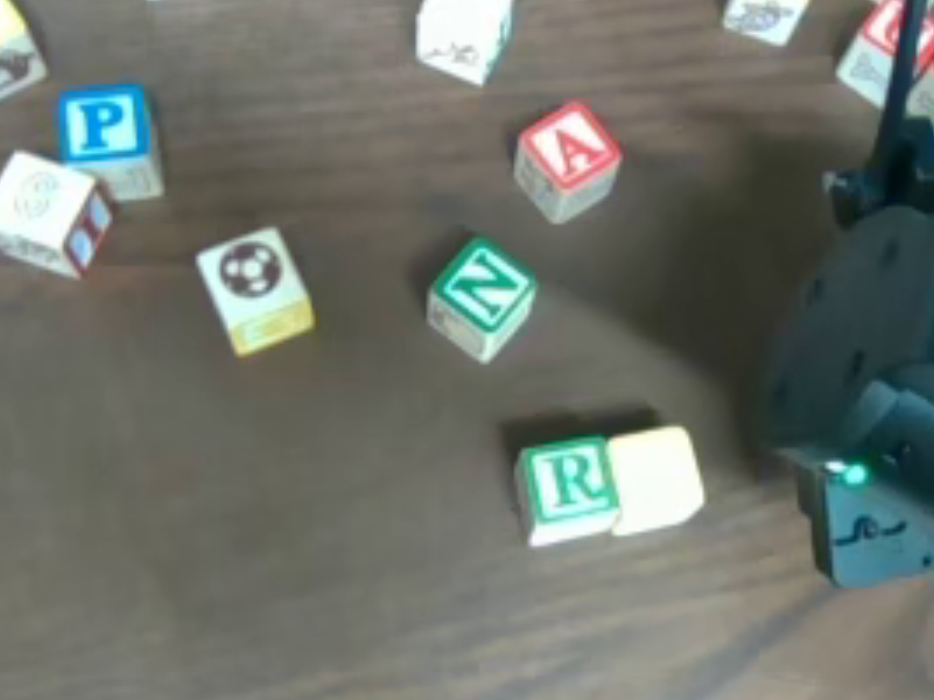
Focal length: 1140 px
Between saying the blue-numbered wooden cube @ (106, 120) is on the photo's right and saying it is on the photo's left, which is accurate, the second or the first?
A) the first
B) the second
B
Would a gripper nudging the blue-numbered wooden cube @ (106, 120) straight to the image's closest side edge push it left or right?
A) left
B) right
A
